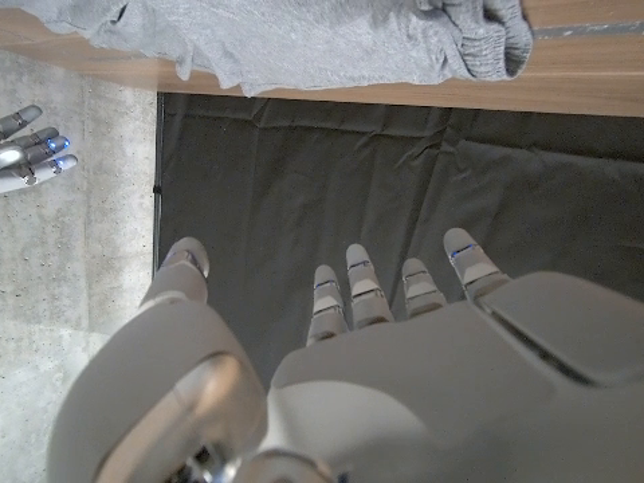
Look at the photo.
Depth reading at the shorts at x=295, y=42? Round it. ~31 cm
Using depth, how far is point x=379, y=173 from the shorts at x=295, y=42? Round it. ~31 cm
Which is farther away in this picture, point x=302, y=329 or point x=322, y=31? point x=302, y=329
Would you say point x=258, y=191 is behind point x=561, y=236, depth-wise, from the camera's view? yes
